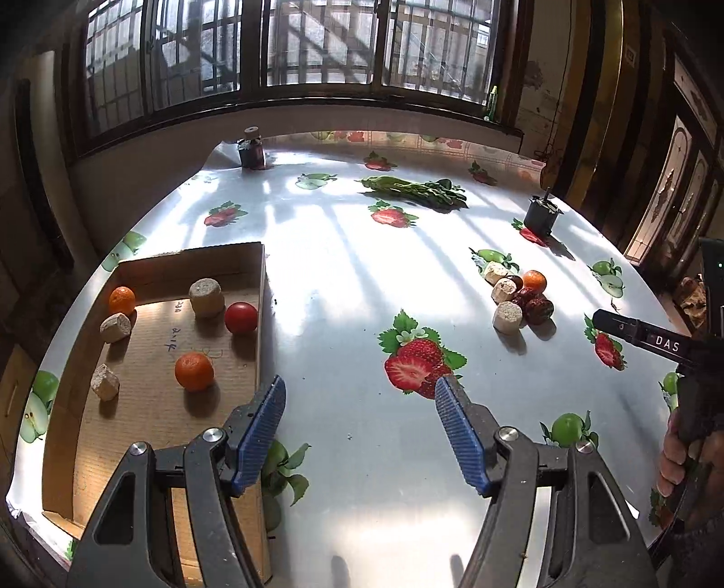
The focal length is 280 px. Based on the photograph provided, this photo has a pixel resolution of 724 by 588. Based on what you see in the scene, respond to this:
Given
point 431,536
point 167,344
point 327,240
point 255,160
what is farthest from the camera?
point 255,160

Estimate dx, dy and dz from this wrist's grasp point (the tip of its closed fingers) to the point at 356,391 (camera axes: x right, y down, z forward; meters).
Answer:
(-0.003, 0.032, 0.075)

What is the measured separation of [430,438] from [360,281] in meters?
0.173

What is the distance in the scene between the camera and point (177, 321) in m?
0.231

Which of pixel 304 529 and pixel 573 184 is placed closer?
pixel 304 529

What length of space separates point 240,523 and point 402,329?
20.8 cm

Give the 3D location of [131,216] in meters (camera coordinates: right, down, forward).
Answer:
(-1.377, -0.531, 1.182)

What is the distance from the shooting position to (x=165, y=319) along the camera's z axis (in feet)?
0.758

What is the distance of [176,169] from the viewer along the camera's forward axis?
1063 millimetres

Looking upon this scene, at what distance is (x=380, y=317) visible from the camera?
259 mm

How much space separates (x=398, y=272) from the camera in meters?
0.307

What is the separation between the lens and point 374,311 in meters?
0.264

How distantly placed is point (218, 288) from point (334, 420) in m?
0.155

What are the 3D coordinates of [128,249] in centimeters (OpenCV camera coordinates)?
(-33.5, -8.0, 29.0)

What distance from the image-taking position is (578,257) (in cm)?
39.1

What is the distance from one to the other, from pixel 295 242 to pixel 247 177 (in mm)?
294

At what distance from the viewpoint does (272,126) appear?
3.305 ft

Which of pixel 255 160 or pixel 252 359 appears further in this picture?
pixel 255 160

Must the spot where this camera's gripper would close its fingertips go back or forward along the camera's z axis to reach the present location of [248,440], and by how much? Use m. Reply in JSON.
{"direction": "back", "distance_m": 0.057}

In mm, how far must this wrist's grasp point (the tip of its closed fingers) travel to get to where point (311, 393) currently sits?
86

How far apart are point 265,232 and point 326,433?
0.273 meters

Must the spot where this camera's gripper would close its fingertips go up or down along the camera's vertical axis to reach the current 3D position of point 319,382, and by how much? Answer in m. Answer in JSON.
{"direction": "down", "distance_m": 0.025}

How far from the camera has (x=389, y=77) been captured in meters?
0.982

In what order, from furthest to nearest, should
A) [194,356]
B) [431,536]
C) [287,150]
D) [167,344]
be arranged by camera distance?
[287,150] > [167,344] > [194,356] > [431,536]

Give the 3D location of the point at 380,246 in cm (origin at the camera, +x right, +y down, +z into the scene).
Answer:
(2.5, -7.3, 34.1)

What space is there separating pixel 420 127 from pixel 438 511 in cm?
132.8

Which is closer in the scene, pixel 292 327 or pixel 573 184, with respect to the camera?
pixel 292 327
